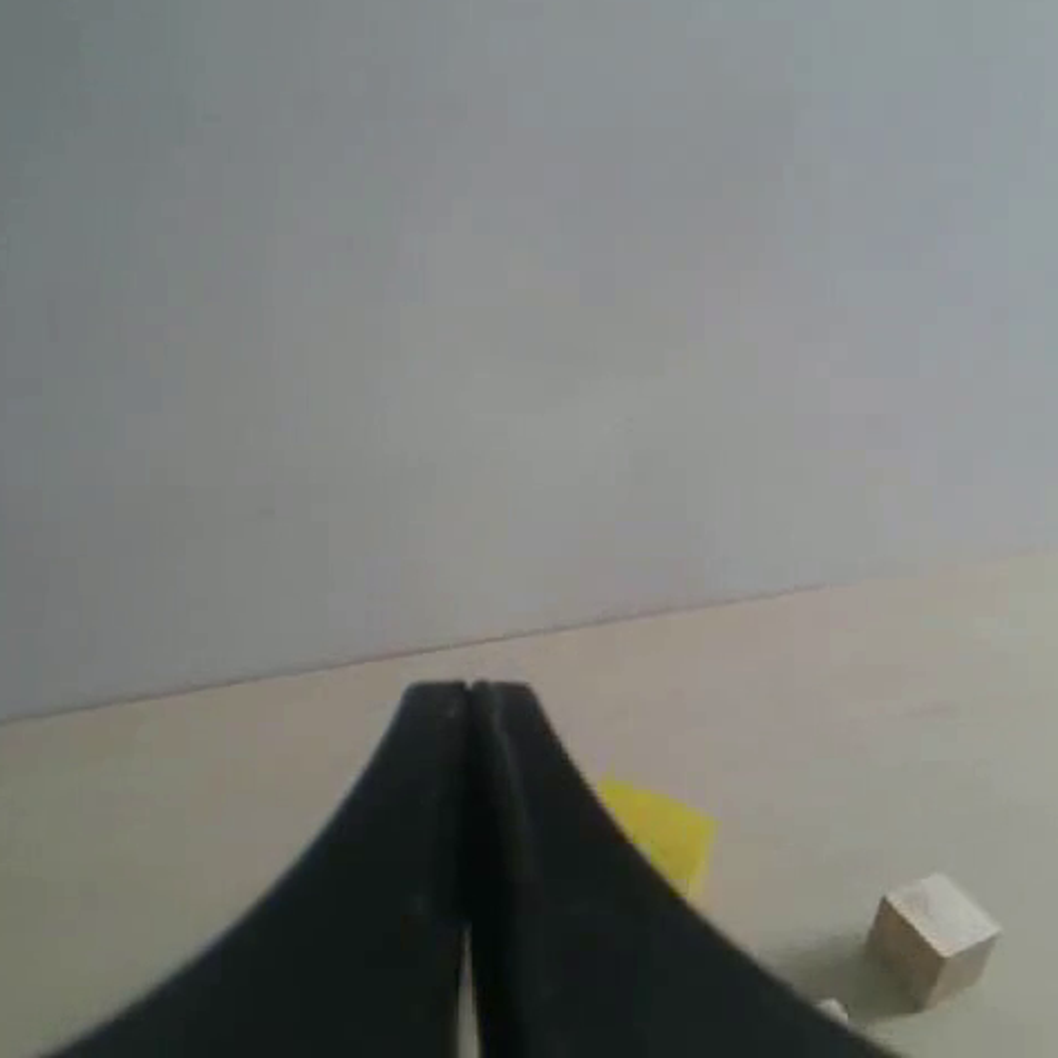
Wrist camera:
<question>I want to know how far the yellow cube at column 663, row 835 is from the camera. [meters] Reply in plain English.</question>
<answer>The camera is separated from the yellow cube at column 663, row 835 by 0.539 meters.</answer>
<question>Could you tell me whether the smallest pale cube at column 936, row 940 would fit into a gap 0.099 meters wide? Answer yes or no.</question>
<answer>yes</answer>
